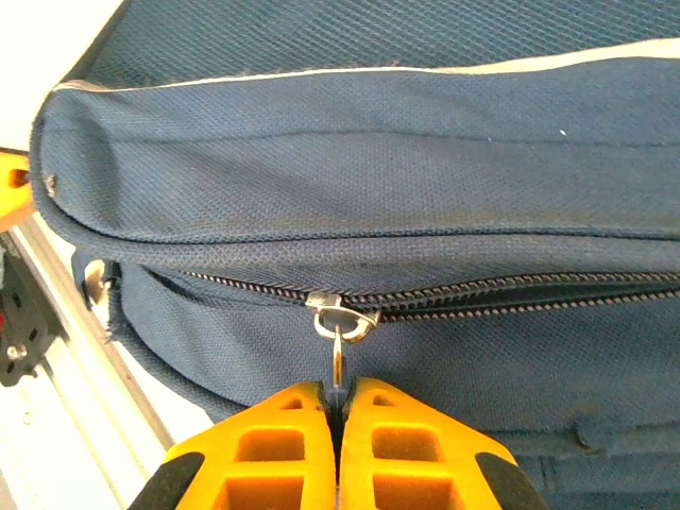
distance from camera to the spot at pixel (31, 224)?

About 34.0 cm.

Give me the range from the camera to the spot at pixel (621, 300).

About 10.2 cm.

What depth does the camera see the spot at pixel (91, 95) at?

About 11.4 cm.

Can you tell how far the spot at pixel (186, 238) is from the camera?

About 9.3 cm.

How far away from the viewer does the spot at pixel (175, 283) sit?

About 11.7 cm.

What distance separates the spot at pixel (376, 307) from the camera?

About 9.9 cm.

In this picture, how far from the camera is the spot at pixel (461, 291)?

About 9.5 cm.

